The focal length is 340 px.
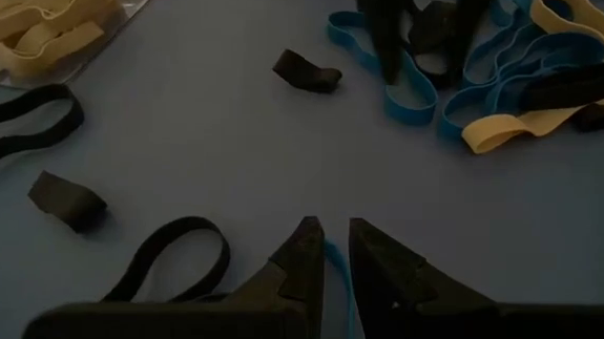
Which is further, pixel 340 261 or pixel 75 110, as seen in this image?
pixel 75 110

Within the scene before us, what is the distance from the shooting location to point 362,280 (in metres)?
0.087

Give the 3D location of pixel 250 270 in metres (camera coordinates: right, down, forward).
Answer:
(-0.031, 0.061, 0.205)

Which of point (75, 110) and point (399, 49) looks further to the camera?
point (75, 110)

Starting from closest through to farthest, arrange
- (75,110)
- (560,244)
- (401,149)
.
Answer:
1. (560,244)
2. (401,149)
3. (75,110)

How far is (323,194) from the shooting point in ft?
0.763

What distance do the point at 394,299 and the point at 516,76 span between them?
9.86 inches

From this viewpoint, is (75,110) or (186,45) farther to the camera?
(186,45)

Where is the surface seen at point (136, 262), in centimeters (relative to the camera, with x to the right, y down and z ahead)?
(-9.8, 5.5, 20.0)

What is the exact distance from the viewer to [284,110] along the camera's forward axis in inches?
11.17

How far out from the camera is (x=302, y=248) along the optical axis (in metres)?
0.081

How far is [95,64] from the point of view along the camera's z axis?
0.348 m

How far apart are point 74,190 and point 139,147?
0.062 metres

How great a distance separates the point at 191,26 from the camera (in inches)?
14.73

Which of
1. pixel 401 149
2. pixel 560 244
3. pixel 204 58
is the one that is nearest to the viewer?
pixel 560 244

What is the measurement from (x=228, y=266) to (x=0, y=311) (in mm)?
139

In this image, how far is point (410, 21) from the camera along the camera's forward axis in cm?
33.6

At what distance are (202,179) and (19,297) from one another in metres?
0.130

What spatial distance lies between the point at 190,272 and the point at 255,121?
12.9 centimetres

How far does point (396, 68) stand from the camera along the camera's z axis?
0.201m

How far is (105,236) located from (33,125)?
6.06 inches

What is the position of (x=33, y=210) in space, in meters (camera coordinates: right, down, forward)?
(-0.195, 0.030, 0.246)

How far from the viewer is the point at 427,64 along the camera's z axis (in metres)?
0.298
